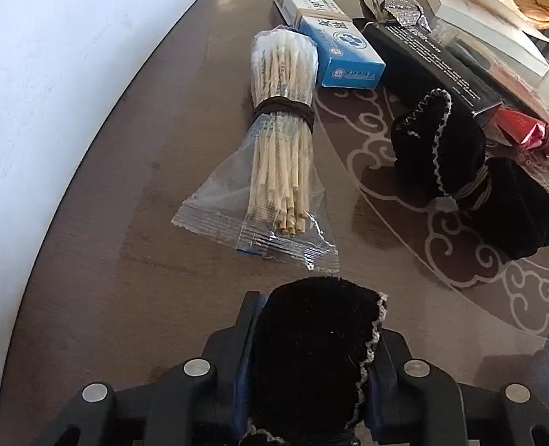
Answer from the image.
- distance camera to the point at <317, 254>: 15 centimeters
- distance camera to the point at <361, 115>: 20 centimeters
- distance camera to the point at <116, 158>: 15 centimeters
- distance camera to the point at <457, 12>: 34 centimeters
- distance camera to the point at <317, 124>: 19 centimeters
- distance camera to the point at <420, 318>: 14 centimeters
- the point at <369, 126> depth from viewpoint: 20 centimeters
